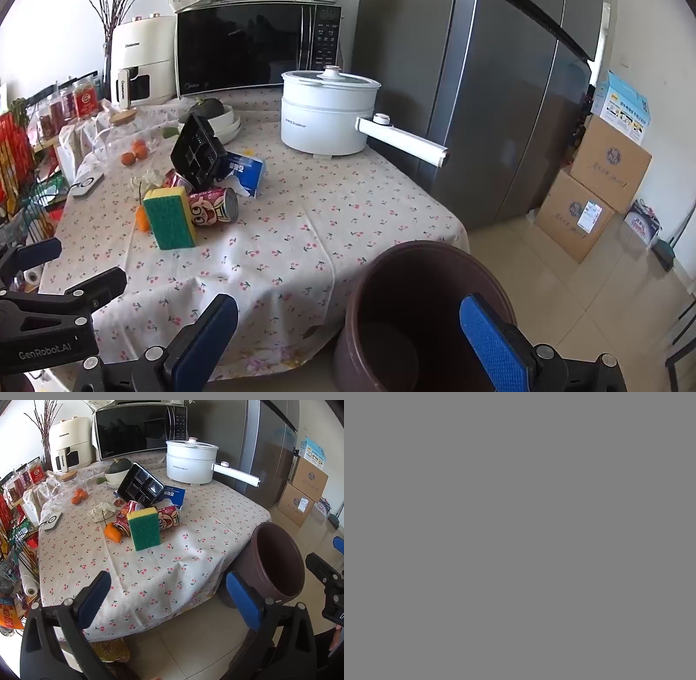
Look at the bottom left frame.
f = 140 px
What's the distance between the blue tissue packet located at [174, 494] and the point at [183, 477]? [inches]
Looks like 7.9 inches.

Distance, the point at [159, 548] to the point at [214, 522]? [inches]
Straight line: 6.6 inches.

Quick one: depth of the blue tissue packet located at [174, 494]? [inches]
Roughly 14.6 inches.

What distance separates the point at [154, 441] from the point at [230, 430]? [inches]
Straight line: 15.7 inches.

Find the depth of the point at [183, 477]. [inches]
It's roughly 20.4 inches from the lens.

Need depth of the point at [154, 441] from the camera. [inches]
The camera is 21.3 inches from the point at [154, 441].

